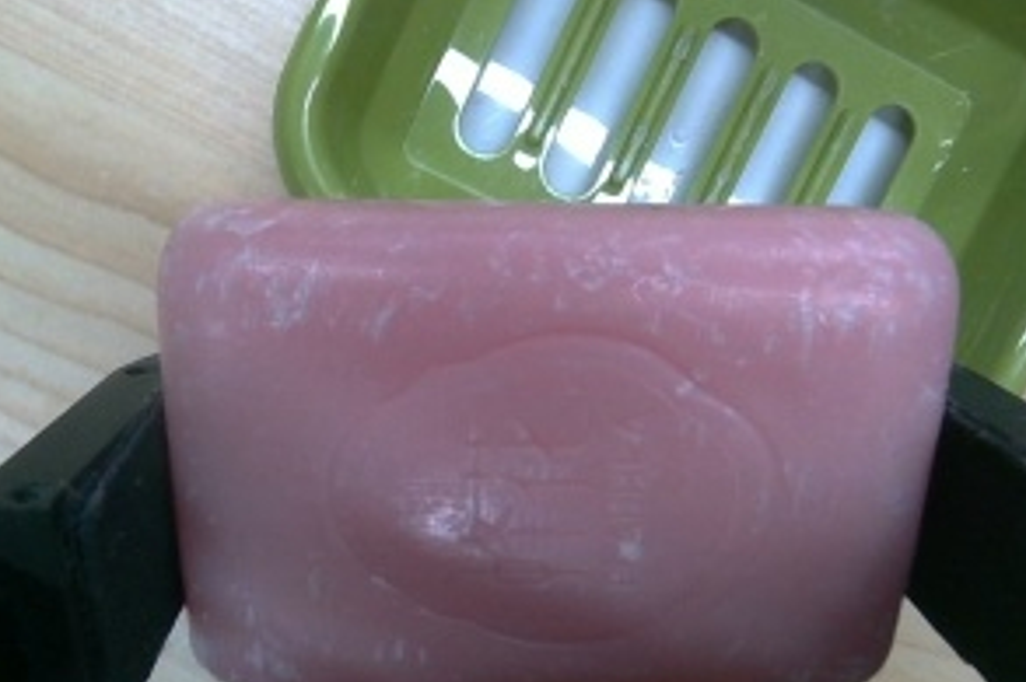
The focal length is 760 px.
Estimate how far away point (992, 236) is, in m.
0.140
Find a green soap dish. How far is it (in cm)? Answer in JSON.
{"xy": [929, 78], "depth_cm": 14.2}
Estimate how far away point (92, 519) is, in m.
0.063
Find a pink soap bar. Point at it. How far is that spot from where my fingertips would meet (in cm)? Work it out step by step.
Where the fingertips would meet: pixel (548, 418), depth: about 11.2 cm
Pink soap bar: pixel (555, 421), depth: about 6.7 cm
Forward = object depth - fingertip depth = 6.7 - 11.2 = -4.5 cm
Right of the fingertips: about -0.3 cm
Down from the fingertips: about -0.3 cm
Straight-line distance = sqrt(forward^2 + right^2 + down^2) = sqrt((-4.5)^2 + (-0.3)^2 + (-0.3)^2) = 4.5 cm
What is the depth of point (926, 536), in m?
0.080
